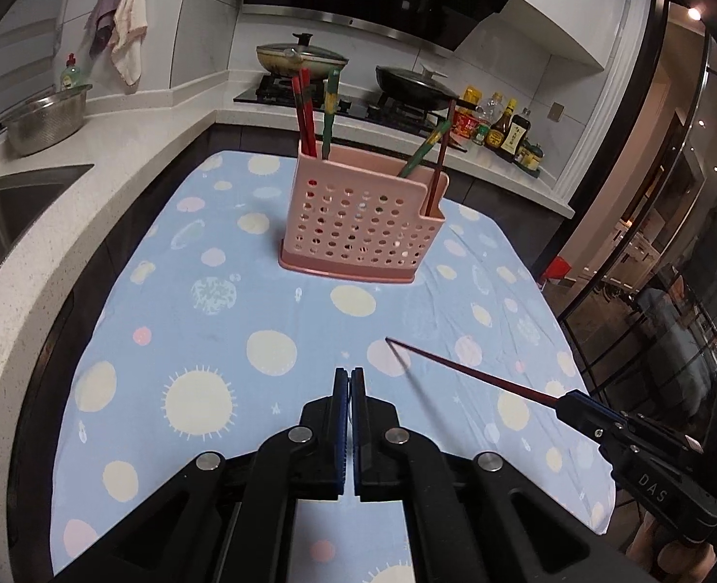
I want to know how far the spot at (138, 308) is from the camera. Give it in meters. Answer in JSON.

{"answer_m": 0.246}

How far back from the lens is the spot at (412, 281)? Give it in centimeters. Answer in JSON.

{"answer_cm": 40.7}

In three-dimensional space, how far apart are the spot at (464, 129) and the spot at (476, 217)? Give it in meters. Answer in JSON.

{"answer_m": 0.734}

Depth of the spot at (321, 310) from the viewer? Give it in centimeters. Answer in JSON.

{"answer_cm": 32.5}

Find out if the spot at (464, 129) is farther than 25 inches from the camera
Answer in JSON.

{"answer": true}

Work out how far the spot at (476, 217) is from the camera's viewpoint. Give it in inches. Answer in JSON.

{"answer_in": 24.9}

